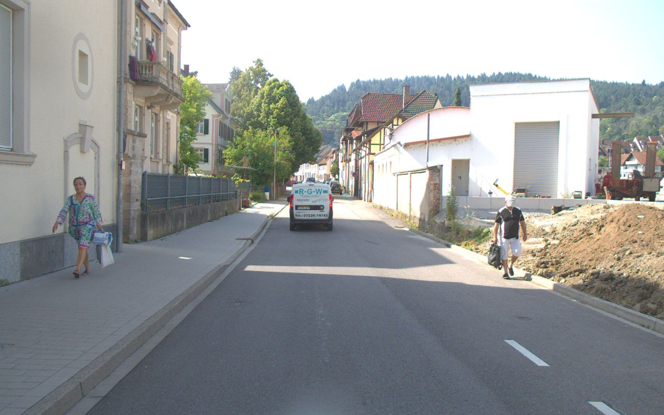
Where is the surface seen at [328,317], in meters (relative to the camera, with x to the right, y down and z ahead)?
(-0.05, 1.39, 7.67)

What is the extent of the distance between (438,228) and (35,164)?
15.1m

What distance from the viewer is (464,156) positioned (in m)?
32.5

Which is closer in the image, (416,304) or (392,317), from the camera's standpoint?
(392,317)

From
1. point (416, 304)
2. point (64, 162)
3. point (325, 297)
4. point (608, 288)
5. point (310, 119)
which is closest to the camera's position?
point (416, 304)

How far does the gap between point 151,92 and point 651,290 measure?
20.1m

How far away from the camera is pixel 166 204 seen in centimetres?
1852

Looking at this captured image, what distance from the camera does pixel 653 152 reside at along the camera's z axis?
34.5 m

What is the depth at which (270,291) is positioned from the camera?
988 cm

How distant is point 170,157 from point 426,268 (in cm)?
2193

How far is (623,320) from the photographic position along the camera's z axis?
26.4ft

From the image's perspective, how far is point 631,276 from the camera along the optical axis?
390 inches

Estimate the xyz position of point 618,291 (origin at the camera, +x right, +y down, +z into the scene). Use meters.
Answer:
(4.83, 1.34, 9.68)

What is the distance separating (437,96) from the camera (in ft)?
193

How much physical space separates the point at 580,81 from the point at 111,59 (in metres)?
24.5

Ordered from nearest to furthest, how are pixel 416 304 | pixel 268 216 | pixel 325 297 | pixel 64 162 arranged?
pixel 416 304
pixel 325 297
pixel 64 162
pixel 268 216

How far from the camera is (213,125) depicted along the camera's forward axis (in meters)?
66.8

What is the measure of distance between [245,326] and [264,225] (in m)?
17.9

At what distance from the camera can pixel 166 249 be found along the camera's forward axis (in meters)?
15.0

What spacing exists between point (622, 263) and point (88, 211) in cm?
950

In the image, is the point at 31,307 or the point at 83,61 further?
the point at 83,61

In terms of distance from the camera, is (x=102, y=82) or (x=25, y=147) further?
(x=102, y=82)

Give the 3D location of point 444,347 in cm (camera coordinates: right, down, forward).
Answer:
(121, 144, 621)
